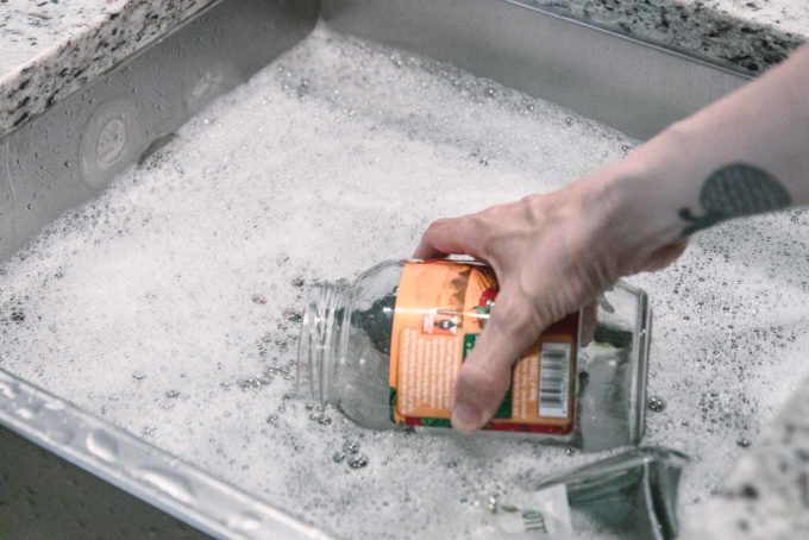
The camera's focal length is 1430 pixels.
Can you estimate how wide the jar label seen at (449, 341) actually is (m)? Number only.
0.088
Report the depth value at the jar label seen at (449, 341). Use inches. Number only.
24.5
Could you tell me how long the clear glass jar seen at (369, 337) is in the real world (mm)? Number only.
164
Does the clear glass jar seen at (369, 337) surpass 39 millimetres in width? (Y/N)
Y
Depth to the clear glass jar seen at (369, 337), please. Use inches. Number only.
26.4
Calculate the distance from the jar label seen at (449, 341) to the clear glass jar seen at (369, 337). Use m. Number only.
0.061
